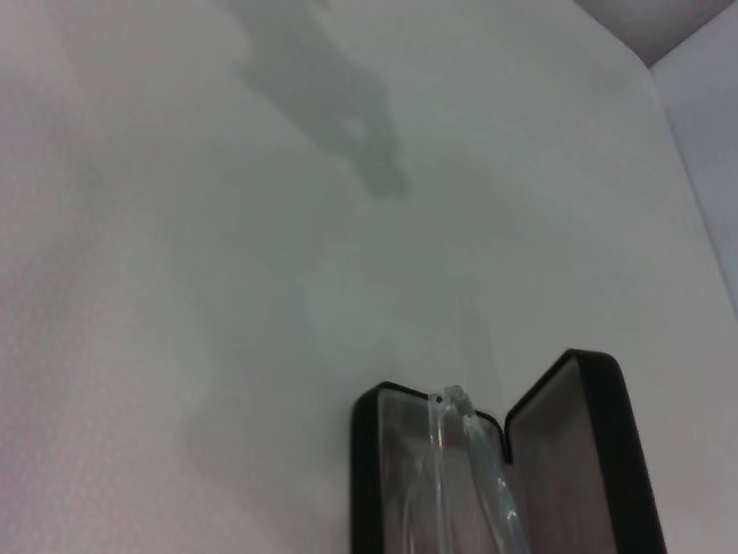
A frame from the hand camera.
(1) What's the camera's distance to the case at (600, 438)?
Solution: roughly 8.3 inches
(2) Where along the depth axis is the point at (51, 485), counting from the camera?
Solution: roughly 6.8 inches
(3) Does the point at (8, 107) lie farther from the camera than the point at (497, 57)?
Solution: no
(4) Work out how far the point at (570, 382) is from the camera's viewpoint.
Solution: roughly 9.0 inches
